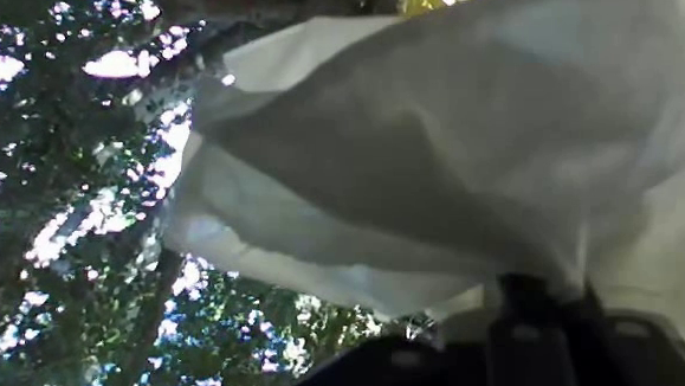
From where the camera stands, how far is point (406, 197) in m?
0.147

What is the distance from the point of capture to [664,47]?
13.6cm

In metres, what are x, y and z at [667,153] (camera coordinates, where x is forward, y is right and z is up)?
(0.138, 0.052, 0.006)

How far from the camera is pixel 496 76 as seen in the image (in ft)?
0.457

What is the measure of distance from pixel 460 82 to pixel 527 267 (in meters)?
0.034

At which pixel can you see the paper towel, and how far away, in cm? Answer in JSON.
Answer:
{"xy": [562, 121], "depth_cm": 13.8}

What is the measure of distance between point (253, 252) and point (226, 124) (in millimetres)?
24

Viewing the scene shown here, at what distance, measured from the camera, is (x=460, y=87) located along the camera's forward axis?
0.140 meters

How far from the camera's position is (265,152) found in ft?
0.496

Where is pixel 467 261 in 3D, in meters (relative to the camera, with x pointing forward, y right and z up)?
(0.151, 0.022, -0.012)

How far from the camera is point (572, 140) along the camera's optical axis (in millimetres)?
138

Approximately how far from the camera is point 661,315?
129 mm

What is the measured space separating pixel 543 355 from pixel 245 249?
6.3 cm

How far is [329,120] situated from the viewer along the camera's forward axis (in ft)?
0.479
